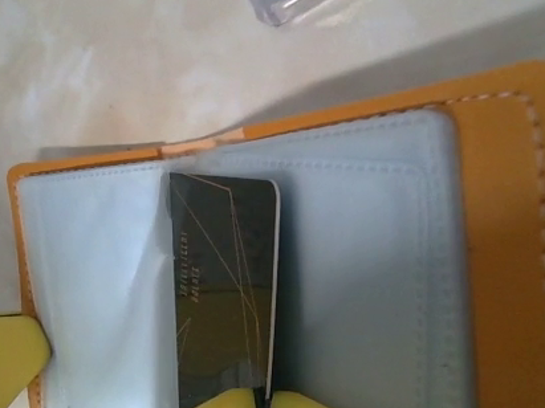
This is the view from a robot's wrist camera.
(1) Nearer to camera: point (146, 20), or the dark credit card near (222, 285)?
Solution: The dark credit card near (222, 285).
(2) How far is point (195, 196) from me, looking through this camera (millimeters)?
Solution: Around 113 millimeters.
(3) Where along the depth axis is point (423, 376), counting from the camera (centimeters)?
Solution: Around 8.5 centimeters.
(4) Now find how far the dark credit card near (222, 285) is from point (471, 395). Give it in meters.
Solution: Around 0.052 meters.
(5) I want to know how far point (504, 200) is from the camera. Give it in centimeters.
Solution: Around 7.7 centimeters.
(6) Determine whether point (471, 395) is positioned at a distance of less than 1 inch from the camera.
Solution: No.
